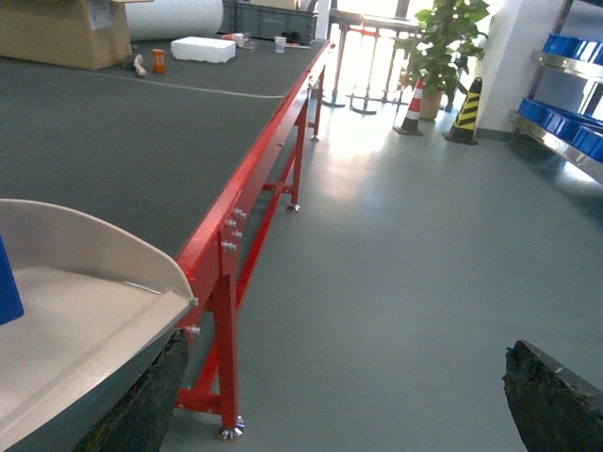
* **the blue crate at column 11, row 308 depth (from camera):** 10.2 inches
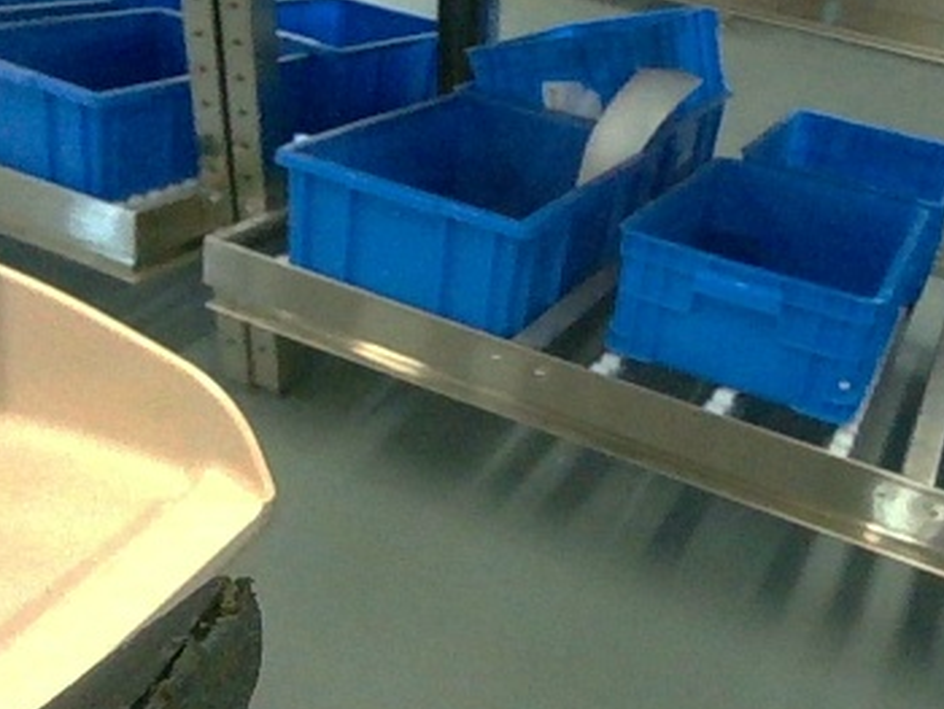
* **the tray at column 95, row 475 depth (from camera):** 11.7 inches
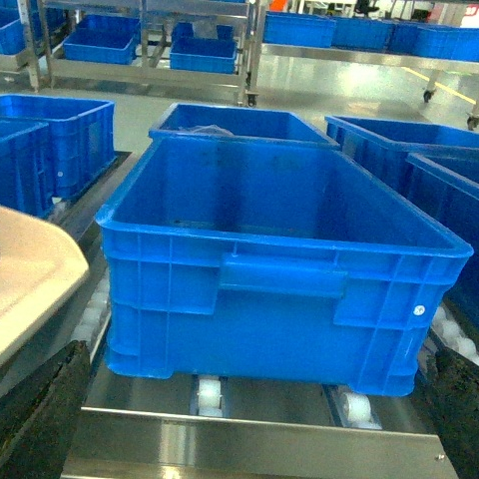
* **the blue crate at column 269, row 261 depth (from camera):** 12.1 inches
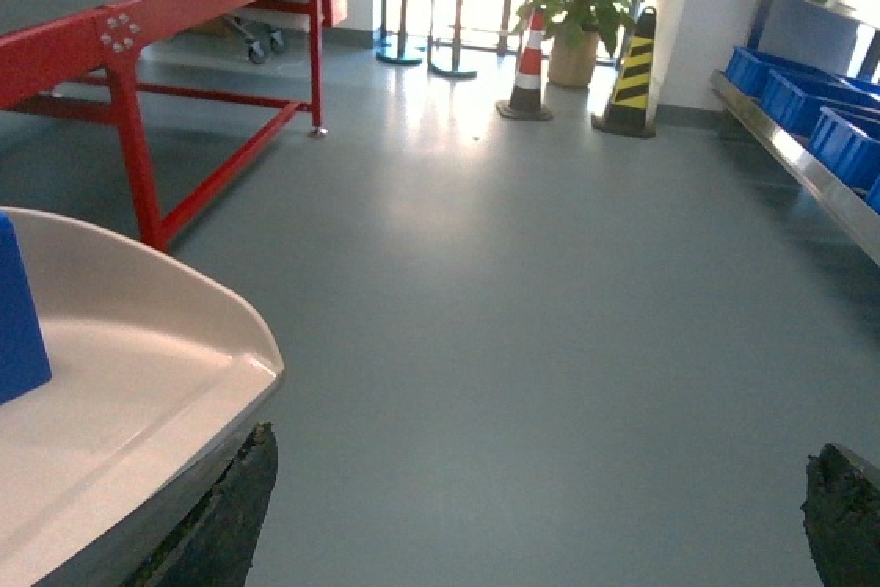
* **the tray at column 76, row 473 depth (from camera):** 9.4 inches
